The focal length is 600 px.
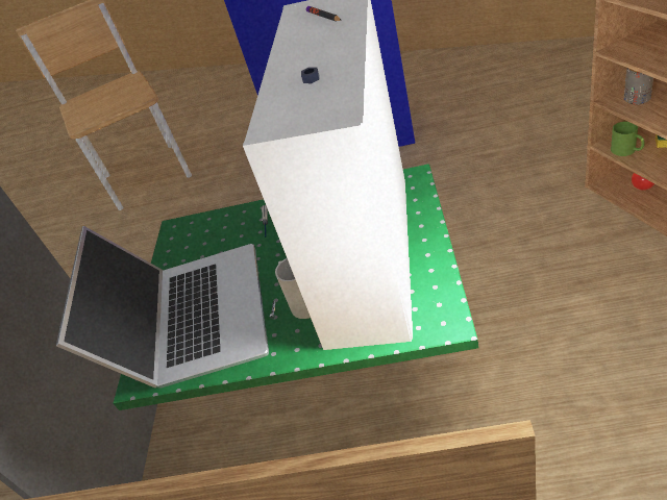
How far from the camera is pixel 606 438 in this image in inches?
64.94

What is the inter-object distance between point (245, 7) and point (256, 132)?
1773mm

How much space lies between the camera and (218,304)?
128.1 cm

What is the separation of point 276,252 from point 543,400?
3.115 ft

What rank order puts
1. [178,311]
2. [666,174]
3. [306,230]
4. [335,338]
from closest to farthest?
[306,230] → [335,338] → [178,311] → [666,174]

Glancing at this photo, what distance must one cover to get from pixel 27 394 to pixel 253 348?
659 mm

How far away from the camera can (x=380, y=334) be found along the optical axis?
1.10 m

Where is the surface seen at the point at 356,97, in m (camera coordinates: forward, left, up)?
(0.858, -0.033, 0.217)

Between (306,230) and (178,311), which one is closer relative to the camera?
(306,230)

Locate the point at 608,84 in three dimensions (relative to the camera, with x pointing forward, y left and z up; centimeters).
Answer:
(210.8, -95.9, 57.7)

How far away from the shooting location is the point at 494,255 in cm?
223.3

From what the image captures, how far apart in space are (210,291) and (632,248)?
5.033 ft

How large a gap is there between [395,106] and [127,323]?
1860 mm

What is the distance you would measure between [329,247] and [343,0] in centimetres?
49.9

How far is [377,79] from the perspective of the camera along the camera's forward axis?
1.10 meters

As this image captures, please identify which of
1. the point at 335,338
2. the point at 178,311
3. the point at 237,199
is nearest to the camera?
the point at 335,338

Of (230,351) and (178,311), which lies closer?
(230,351)

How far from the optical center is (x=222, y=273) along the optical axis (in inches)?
53.19

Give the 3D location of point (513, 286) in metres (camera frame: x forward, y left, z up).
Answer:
(2.106, -0.627, -0.129)

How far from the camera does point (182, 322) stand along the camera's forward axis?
1.26 m

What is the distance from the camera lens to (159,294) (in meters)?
1.34

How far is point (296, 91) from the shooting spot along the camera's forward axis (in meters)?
0.92
